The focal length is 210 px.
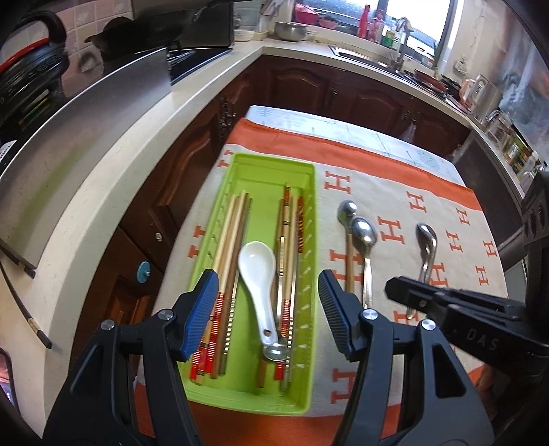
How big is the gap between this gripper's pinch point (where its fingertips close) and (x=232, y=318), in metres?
0.107

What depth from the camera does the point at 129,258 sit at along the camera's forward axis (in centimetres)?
24.5

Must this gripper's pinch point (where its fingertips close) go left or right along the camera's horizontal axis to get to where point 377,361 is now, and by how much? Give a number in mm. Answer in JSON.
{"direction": "right", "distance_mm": 35}

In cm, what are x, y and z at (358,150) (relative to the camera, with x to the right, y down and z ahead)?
(18.8, -13.9, 40.4)

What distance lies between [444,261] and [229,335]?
0.357 m

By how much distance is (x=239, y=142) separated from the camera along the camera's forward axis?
359mm

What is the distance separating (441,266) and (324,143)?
32.6cm

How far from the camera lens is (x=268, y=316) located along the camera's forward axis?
18.2 centimetres

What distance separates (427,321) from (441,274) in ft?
0.962

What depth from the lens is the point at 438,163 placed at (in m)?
0.463

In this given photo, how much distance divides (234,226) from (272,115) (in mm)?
326

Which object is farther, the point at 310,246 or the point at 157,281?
the point at 157,281

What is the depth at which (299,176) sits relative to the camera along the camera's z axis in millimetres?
303

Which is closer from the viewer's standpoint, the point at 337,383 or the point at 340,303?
the point at 340,303

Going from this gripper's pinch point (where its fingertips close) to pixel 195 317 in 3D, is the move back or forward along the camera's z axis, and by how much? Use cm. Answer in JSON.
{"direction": "back", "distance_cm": 5.2}

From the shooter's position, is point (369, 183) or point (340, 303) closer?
point (340, 303)

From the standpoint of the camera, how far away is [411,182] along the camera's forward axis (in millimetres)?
373

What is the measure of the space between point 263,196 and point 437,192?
404 mm

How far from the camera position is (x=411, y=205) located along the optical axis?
1.093 ft

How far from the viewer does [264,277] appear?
226mm

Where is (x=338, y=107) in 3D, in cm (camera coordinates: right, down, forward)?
(30.4, -47.8, 80.8)

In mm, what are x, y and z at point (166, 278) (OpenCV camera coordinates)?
(-119, 72, 217)

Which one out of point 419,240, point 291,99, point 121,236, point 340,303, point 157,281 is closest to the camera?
point 340,303

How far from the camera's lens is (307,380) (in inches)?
5.39

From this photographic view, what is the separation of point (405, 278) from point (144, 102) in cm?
38.6

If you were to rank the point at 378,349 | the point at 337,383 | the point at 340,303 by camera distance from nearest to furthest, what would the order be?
the point at 378,349, the point at 340,303, the point at 337,383

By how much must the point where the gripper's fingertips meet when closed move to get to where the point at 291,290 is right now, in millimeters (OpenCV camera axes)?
(25, 48, 94)
